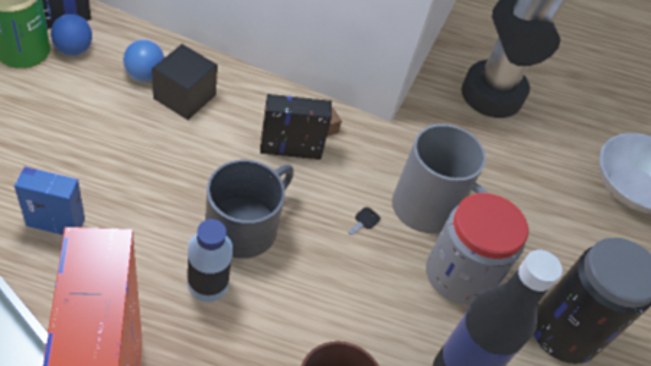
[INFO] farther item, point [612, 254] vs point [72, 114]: Point [72, 114]
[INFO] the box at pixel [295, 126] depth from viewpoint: 92.0 cm
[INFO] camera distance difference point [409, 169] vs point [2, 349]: 13.4 cm
